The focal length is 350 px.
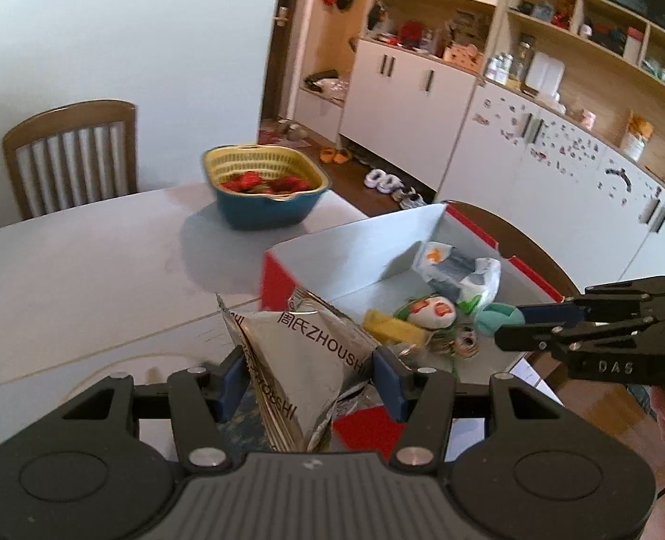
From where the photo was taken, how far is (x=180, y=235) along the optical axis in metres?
0.467

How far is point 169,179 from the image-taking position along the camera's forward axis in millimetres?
1221

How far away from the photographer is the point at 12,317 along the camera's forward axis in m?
0.289

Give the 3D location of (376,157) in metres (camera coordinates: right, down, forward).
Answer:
(0.337, -0.844, 2.565)

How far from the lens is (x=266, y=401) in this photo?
0.127 m

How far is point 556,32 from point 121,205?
7.011ft

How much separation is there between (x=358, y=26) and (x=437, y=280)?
2.912 metres

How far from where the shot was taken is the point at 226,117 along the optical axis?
122.5 cm

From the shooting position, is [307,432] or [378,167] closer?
[307,432]

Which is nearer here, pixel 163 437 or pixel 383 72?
pixel 163 437

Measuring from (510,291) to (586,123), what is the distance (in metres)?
1.808

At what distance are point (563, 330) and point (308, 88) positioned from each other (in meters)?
3.101

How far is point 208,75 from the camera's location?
106.7 cm

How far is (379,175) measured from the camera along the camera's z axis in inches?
95.91

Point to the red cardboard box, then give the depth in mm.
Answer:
(275, 280), 309 mm

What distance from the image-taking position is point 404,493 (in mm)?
50

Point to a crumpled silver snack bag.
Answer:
(301,360)

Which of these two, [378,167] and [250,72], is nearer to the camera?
[250,72]

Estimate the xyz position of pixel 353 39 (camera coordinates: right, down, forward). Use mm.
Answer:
(182, -1736, 2270)
